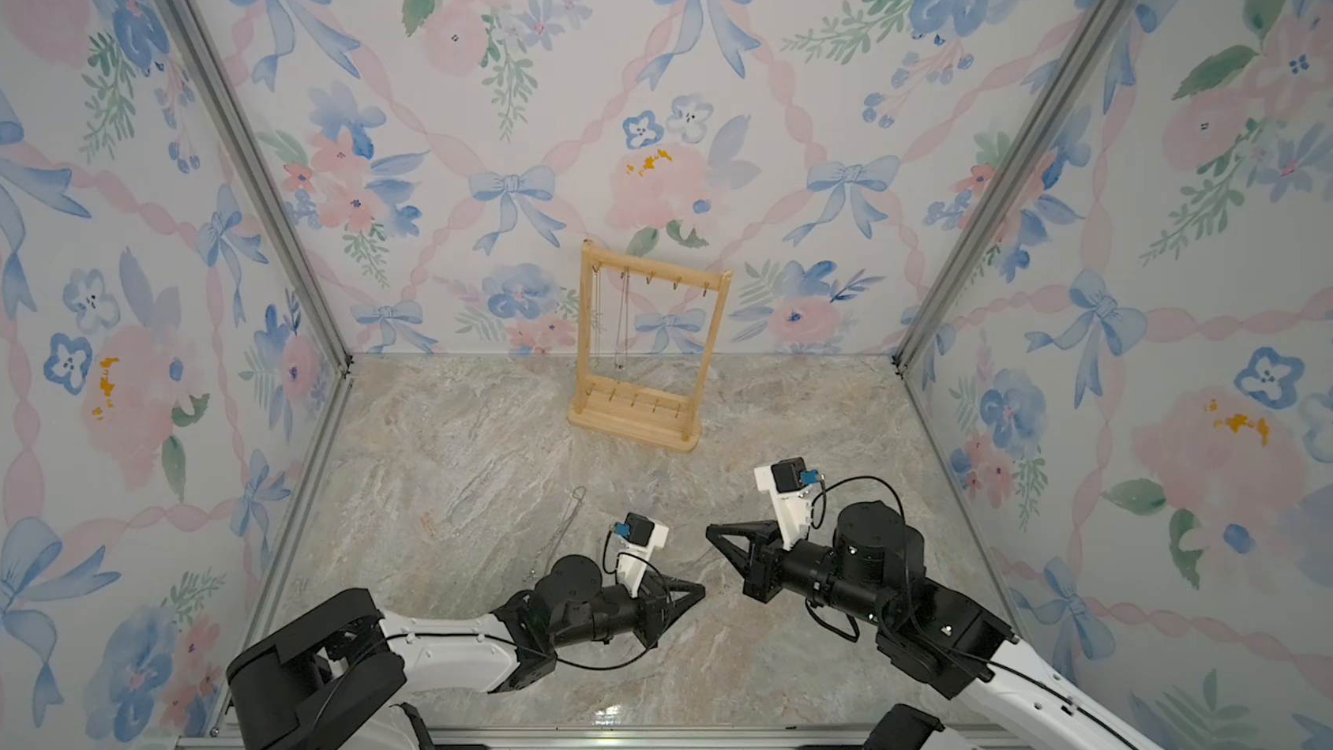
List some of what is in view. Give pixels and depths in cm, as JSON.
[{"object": "wooden jewelry display stand", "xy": [612, 408], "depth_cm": 110.7}]
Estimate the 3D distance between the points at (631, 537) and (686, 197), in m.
0.608
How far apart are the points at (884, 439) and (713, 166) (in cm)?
58.9
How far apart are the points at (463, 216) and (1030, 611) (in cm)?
112.0
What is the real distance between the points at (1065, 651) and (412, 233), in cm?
122.1
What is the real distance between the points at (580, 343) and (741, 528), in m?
0.459
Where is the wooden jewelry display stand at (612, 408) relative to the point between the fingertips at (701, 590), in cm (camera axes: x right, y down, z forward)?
-10.0, -23.9, 35.4
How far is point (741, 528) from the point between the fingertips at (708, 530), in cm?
5.3
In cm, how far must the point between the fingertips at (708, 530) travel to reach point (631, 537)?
9.4
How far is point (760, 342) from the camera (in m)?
1.250
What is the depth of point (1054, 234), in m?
0.890
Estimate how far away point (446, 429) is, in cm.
112.1
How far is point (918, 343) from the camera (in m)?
1.203
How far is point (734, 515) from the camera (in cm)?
100.7
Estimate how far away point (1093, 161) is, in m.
0.813
